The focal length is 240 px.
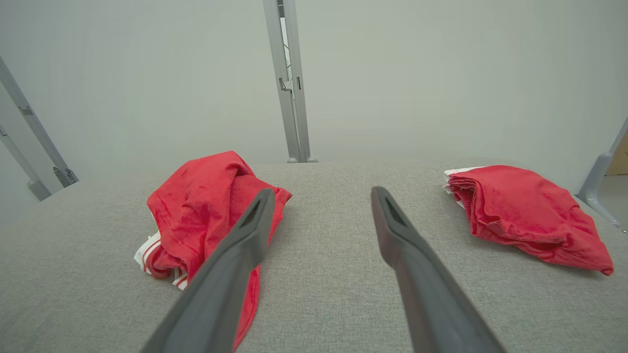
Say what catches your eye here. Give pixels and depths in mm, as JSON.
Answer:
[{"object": "tabletop", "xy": [333, 274], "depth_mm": 273}, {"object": "folded red garment", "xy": [525, 210], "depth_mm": 278}, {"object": "crumpled red garment", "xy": [206, 206], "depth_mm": 263}]

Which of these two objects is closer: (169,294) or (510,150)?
(169,294)

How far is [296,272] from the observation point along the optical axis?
28.0cm

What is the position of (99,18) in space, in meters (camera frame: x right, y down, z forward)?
(-0.638, -0.466, 0.683)

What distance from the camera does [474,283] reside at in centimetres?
25.1

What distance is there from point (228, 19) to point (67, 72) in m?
0.620

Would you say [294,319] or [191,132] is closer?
[294,319]

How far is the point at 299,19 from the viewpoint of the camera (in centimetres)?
63.3

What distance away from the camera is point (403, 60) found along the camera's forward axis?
0.652m

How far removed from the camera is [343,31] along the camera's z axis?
634 mm

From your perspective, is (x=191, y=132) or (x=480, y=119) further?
(x=191, y=132)

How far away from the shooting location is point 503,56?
2.027ft

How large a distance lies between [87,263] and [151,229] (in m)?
0.086

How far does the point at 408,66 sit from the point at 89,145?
3.877 feet

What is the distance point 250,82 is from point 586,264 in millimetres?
778

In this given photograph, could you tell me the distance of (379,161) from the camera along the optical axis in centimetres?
50.3

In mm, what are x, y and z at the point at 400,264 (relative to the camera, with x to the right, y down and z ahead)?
(28, 29, 79)

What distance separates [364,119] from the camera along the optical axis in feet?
2.449
